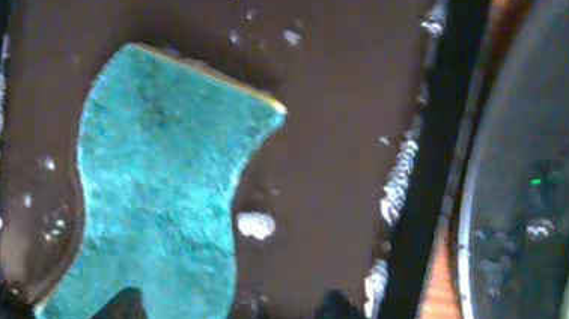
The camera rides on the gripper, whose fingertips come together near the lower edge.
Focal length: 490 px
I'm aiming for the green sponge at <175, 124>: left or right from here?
Left.
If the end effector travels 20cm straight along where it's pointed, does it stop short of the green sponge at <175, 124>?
No.
